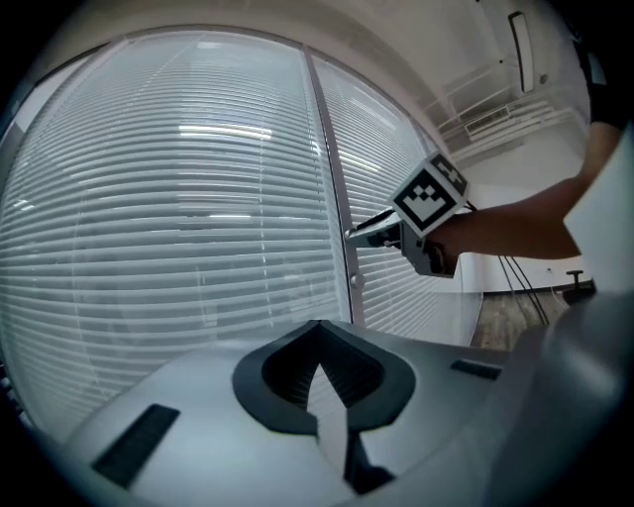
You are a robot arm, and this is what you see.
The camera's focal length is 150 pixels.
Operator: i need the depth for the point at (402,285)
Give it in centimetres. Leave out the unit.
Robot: 41.7
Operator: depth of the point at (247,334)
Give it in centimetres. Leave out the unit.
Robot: 20.5
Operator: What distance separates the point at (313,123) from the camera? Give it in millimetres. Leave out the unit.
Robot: 323
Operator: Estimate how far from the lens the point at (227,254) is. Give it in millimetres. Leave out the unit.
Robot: 209
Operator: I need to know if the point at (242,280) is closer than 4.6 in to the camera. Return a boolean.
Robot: false
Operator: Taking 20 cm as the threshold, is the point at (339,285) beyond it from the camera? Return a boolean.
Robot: true
